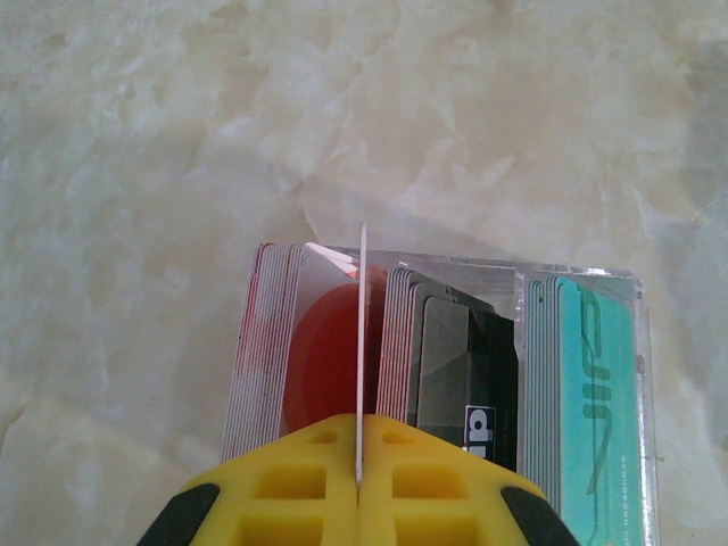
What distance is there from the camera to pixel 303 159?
212mm

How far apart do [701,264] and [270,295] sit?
0.158 metres

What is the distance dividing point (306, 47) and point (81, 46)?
146 mm

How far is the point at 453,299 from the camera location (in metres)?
0.129

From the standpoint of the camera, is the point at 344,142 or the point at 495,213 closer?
the point at 495,213

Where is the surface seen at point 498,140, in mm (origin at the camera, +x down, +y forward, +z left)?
(-59, 193, -62)

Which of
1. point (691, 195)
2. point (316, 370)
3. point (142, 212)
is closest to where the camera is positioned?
point (316, 370)

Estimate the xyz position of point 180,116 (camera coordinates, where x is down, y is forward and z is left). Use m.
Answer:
(-0.085, 0.235, 0.093)

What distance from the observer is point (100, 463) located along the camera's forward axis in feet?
0.644

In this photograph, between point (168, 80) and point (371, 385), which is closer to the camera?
point (371, 385)

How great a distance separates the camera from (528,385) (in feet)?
0.394

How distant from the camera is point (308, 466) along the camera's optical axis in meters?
0.071

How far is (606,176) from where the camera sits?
17.9 cm

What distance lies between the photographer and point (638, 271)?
0.168 meters

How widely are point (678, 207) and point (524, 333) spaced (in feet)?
0.328

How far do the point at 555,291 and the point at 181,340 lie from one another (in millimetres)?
158

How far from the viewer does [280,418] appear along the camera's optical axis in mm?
104
